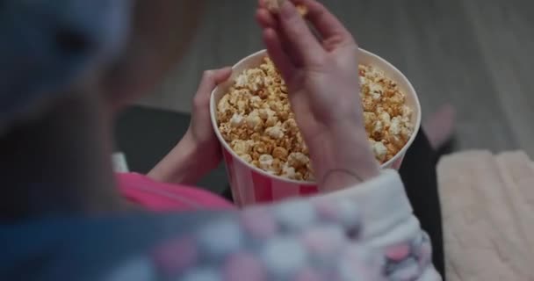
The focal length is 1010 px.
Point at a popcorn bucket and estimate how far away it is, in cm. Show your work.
Pixel: (280, 186)
Edge pixels: (227, 170), (412, 88)
Span in the image = sqrt((412 - 227)^2 + (170 - 88)^2) = 202 px
Actual span: about 18.5 cm
Distance from the camera = focal length * actual span / span in the image = 1010 * 18.5 / 202 = 92.5 cm
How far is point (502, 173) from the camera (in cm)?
135.0
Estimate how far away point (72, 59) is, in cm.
51.8
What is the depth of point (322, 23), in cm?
91.7
